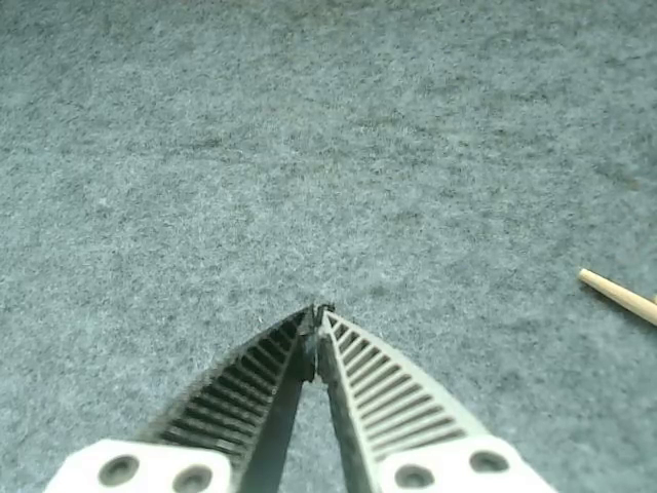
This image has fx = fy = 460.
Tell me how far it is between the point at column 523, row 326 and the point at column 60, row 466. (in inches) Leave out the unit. 6.7
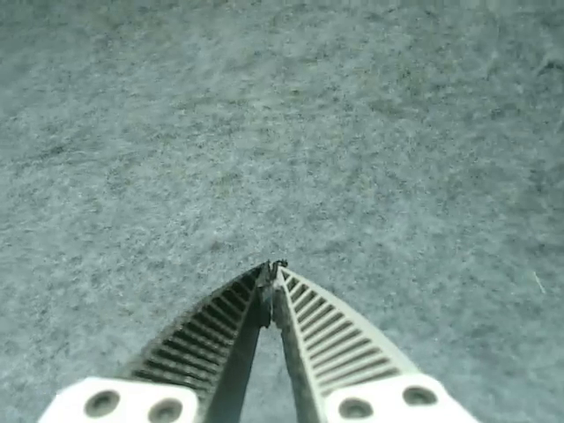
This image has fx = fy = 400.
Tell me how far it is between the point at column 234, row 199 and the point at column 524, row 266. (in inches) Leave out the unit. 4.6
